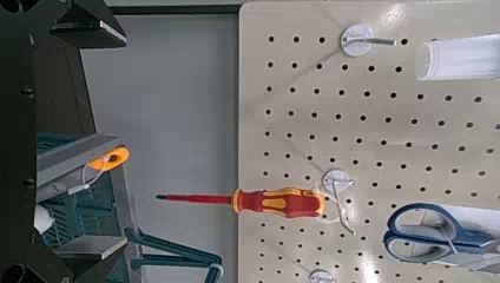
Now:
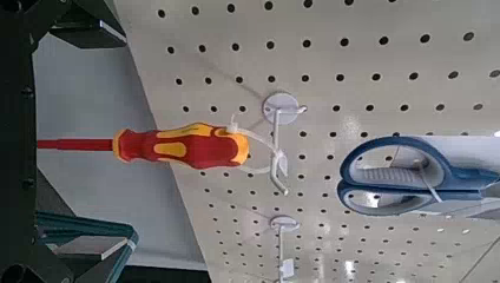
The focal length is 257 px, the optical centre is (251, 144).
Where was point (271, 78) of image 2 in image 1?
[332, 159]
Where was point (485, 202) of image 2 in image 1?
[486, 257]
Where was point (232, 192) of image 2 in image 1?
[283, 244]
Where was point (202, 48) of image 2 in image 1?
[289, 135]
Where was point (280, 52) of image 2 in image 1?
[341, 144]
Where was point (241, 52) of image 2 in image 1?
[315, 140]
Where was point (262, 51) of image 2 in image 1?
[329, 141]
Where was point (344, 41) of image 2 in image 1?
[384, 142]
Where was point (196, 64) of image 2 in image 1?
[282, 144]
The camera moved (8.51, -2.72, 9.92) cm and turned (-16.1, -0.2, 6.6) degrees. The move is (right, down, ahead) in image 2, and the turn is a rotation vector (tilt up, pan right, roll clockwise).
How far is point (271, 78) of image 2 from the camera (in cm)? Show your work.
Same point in image 1: (332, 159)
Lens distortion: small
Without the rotation = (332, 159) rotated by (16.1, 0.2, -6.6) degrees = (332, 76)
Parallax in x = 332 − 271 = 61 px
Pixels from centre = 332 − 251 = 81 px
Depth = (focal length × move right − pixels from centre × move ahead) ÷ parallax = (257 × 8.51 − 81 × 9.92) ÷ 61 = (2187.07 − 803.52) ÷ 61 = 1383.55 ÷ 61 = 22.7 cm
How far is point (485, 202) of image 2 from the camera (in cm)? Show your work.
Same point in image 1: (486, 257)
Lens distortion: small
Without the rotation = (486, 257) rotated by (16.1, 0.2, -6.6) degrees = (479, 154)
Parallax in y = 154 − 202 = -48 px
Pixels from centre = 154 − 144 = 10 px
Depth = (focal length × move down − pixels from centre × move ahead) ÷ parallax = (257 × (-2.72) − 10 × 9.92) ÷ (-48) = (-699.04 − 99.2) ÷ (-48) = -798.24 ÷ (-48) = 16.6 cm
